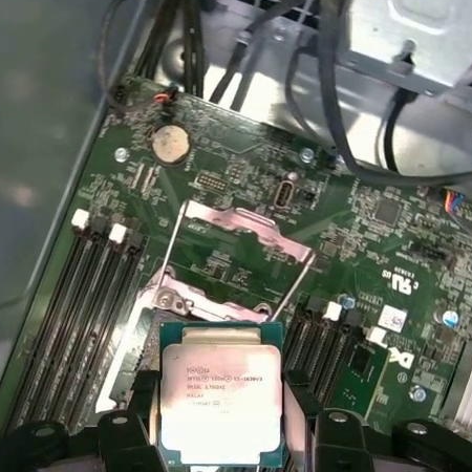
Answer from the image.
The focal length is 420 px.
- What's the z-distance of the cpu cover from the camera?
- About 0.225 m
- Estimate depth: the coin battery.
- About 0.223 m
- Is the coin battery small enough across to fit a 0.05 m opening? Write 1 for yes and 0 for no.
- 1
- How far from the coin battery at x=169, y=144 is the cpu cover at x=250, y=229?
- About 0.063 m
